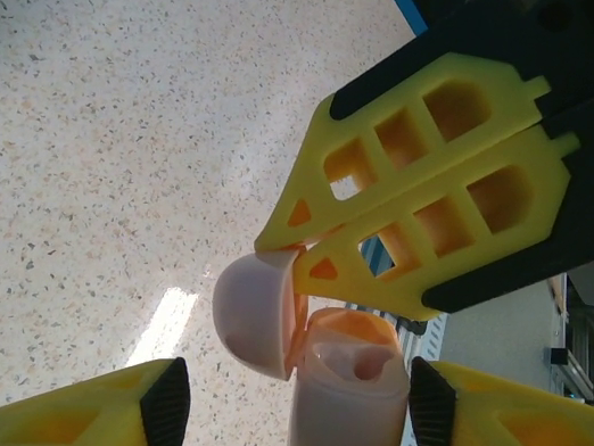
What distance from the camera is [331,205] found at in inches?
3.65

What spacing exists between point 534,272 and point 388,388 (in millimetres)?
33

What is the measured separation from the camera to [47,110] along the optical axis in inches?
9.22

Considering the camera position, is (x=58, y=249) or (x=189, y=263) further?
(x=189, y=263)

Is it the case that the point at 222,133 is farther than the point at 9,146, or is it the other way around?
the point at 222,133

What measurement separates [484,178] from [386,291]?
1.17 inches

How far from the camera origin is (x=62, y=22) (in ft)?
0.807

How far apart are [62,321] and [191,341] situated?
79mm

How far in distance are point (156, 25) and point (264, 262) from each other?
261mm

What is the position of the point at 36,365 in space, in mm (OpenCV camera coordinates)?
(-128, 70, 215)

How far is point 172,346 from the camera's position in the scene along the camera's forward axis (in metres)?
0.268

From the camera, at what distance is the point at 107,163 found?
254 millimetres

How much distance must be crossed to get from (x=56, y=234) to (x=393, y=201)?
203 mm

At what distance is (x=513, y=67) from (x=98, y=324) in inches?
9.13

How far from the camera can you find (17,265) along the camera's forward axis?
215 millimetres

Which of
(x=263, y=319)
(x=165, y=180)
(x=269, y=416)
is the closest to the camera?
(x=263, y=319)

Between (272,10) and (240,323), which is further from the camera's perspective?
(272,10)

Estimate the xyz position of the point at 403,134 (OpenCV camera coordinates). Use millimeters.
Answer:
(22, -18, 92)

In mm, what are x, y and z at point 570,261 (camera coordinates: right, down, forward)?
(48, 7, 77)

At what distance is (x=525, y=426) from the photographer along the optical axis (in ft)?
0.230

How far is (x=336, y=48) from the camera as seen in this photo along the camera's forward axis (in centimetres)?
43.7

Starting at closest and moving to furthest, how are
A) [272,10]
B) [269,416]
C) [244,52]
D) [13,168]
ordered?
[13,168], [269,416], [244,52], [272,10]

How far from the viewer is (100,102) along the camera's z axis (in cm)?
25.6
